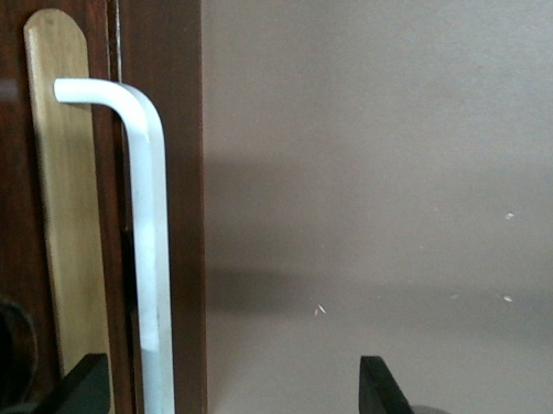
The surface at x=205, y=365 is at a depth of 12.6 inches.
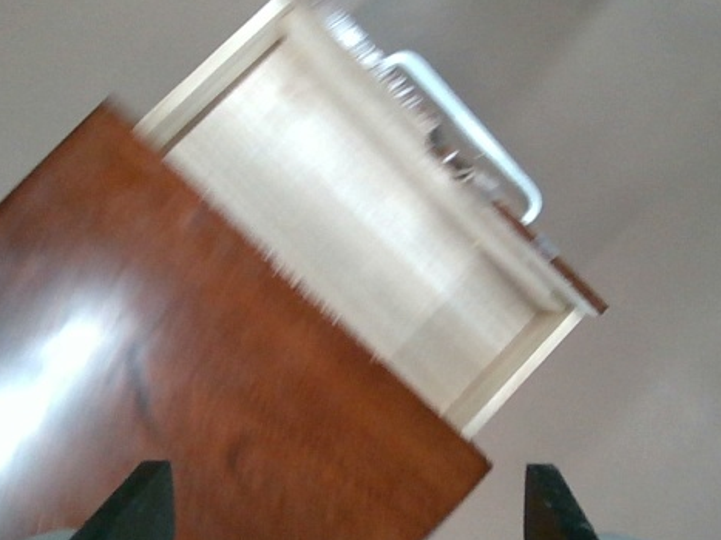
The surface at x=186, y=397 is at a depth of 14.8 inches.
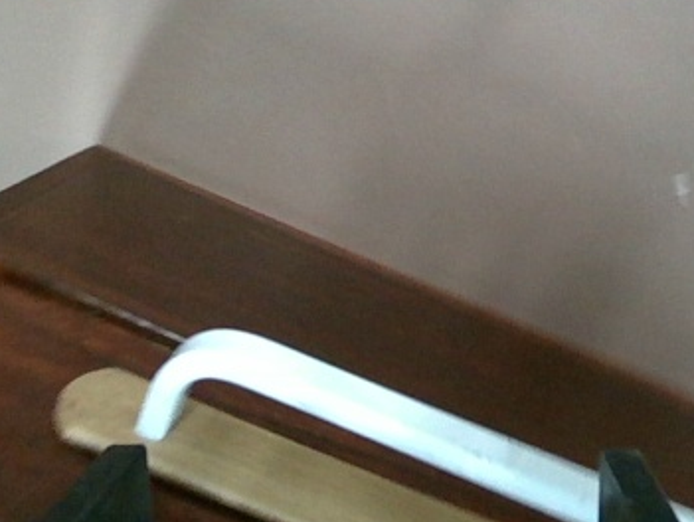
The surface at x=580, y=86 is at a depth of 11.4 inches.
